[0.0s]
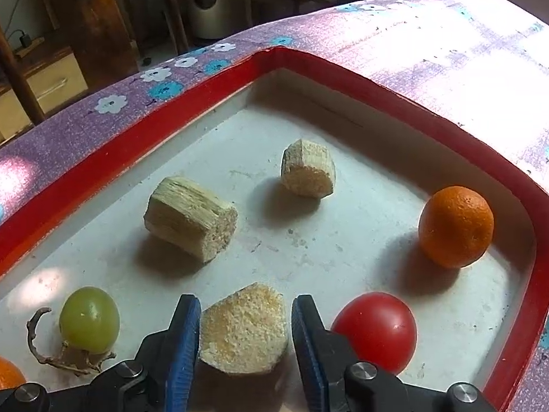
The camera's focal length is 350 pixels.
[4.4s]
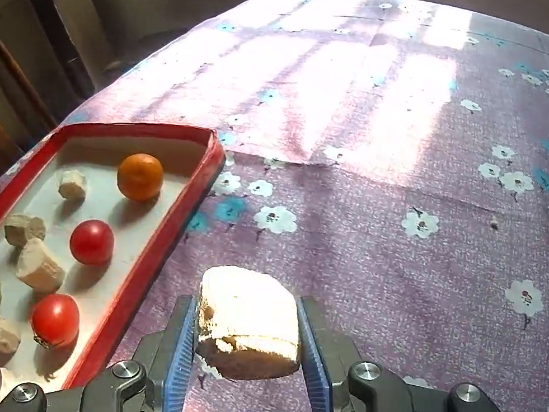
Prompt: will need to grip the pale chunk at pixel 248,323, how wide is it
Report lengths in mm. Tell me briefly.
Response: Probably around 32 millimeters.

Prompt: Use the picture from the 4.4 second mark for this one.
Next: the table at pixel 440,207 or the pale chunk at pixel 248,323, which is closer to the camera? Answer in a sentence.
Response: The pale chunk is nearer the lens.

